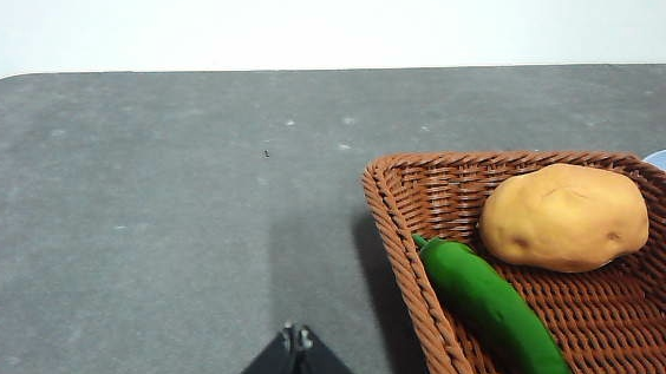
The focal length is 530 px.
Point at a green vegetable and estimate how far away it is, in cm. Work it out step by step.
Position in the image: (507, 329)
Edge pixels: (483, 347), (536, 314)
Apparent span = √((536 − 483)² + (347 − 314)²) = 62 px
Physical span ≈ 3.2 cm
Distance from the camera = focal length × physical span / apparent span = 530 × 3.2 / 62 = 27.4 cm
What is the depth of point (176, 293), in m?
0.33
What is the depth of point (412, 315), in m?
0.23
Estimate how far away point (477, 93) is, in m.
0.66
